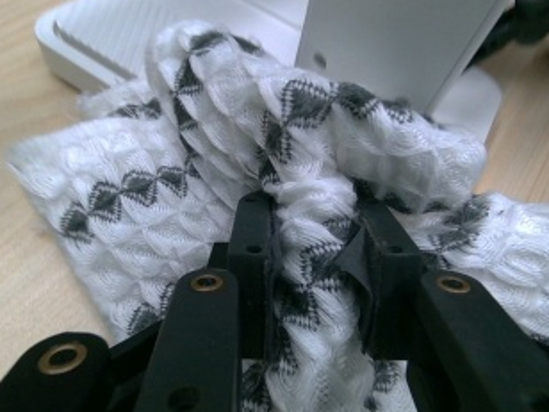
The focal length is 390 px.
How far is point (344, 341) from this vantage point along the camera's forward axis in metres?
0.079

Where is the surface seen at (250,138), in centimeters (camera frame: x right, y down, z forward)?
(-0.6, -1.7, 9.5)

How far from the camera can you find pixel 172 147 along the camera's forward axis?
10.7 centimetres

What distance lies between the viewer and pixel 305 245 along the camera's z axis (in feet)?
0.273

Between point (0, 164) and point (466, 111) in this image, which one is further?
point (466, 111)

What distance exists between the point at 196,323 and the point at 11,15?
18.8 cm

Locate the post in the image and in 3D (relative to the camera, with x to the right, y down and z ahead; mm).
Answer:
[387,45], at (26, -37, 89)

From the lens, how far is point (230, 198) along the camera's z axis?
0.343ft

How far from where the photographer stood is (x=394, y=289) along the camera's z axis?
74 millimetres

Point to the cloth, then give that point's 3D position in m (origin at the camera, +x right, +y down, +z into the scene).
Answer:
(166, 186), at (-0.028, -0.005, 0.101)

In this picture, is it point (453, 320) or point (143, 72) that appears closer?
point (453, 320)

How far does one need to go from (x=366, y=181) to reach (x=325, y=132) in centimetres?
1.6

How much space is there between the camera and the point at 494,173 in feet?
0.535

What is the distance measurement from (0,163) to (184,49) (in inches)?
3.40

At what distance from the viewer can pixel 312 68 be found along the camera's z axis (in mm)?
88

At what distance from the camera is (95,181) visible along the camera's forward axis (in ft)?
0.318

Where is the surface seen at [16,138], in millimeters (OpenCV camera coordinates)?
(-93, -25, 140)

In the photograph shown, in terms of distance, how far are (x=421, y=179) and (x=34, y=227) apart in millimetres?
116

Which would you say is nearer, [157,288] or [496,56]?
[157,288]
